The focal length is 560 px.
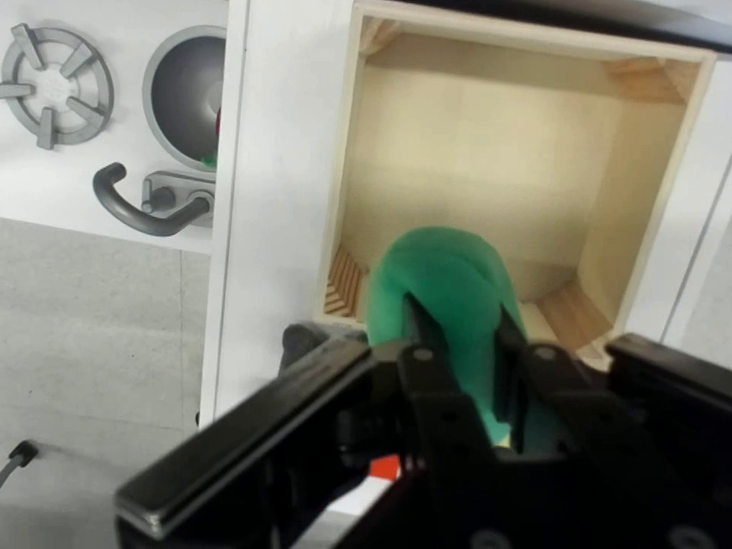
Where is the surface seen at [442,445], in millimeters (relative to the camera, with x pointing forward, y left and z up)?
(91, -12, -28)

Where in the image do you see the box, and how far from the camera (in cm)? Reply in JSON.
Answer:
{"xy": [481, 136], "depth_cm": 27.1}

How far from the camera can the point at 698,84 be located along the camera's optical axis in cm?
20.3

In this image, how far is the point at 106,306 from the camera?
4.101 ft

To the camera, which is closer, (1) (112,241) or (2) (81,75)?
(2) (81,75)

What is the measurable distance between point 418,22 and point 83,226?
0.63 m

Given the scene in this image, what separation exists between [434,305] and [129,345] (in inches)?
49.98

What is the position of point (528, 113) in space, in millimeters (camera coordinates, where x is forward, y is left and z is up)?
(266, -77, 76)

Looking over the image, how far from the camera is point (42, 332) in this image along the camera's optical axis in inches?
50.67

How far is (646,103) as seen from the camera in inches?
9.27

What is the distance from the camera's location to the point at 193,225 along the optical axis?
0.69 meters

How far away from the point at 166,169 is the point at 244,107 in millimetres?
442

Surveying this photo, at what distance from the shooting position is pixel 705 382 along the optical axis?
0.374 feet

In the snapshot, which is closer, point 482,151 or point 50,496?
point 482,151

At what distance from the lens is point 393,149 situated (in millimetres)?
277

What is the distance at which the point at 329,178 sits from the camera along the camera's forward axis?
0.29 meters

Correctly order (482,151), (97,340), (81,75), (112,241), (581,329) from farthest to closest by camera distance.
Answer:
(97,340), (112,241), (81,75), (482,151), (581,329)

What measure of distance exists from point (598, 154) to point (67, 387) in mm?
1391
